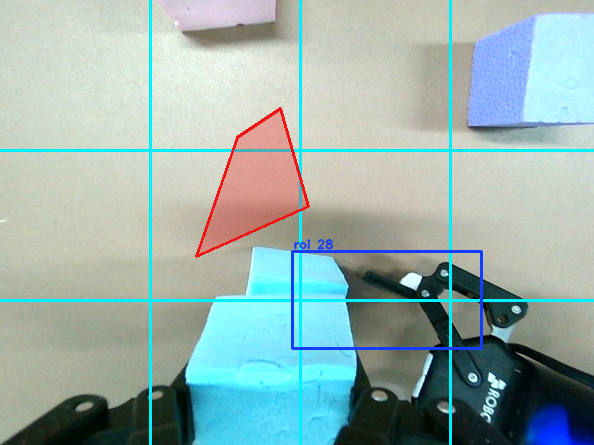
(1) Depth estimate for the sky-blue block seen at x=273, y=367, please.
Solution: Depth: 12.4 cm.
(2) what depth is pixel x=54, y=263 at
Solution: Pixel x=54, y=263 sits about 26.2 cm away.
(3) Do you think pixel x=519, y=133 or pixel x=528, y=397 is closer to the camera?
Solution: Closer: pixel x=528, y=397
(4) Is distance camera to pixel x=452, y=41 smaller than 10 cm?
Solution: No.
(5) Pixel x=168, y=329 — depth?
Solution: About 28.3 cm.
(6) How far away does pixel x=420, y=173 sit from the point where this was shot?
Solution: The depth is 27.3 cm.
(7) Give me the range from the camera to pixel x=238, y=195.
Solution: The depth is 26.3 cm.
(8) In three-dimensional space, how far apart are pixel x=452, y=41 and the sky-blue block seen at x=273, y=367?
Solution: Around 25.0 cm.
